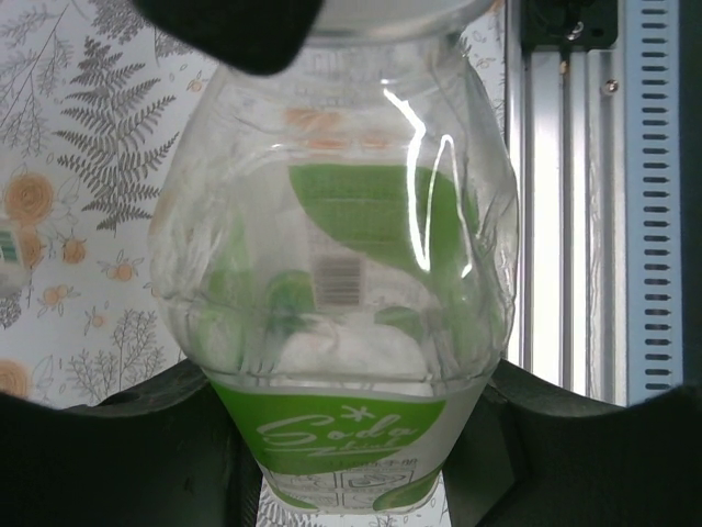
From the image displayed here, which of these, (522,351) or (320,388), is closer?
(320,388)

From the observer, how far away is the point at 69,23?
0.34 metres

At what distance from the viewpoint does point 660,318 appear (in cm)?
31.8

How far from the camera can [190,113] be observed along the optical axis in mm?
338

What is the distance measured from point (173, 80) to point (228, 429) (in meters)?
0.33

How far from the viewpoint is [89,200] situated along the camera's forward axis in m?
0.34

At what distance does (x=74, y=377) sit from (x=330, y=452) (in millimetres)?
320

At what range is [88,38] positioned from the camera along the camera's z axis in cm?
34.4

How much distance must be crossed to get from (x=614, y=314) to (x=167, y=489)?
0.34 m

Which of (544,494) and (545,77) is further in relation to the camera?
(545,77)

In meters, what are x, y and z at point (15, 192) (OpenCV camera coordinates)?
(-0.263, -0.057, 0.338)

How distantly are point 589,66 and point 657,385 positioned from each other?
24.8 cm

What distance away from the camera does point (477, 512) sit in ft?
0.27

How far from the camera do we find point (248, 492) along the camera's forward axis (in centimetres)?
10.3

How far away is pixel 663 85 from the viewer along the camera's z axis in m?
0.33

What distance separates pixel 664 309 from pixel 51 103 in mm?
503

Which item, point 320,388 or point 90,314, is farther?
point 90,314

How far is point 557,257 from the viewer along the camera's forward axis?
32.3 centimetres

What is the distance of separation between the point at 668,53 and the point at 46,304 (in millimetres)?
521

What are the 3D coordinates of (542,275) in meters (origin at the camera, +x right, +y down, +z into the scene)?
(0.148, 0.008, 0.323)

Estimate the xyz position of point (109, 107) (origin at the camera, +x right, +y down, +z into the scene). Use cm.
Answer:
(-19.0, -12.5, 34.0)
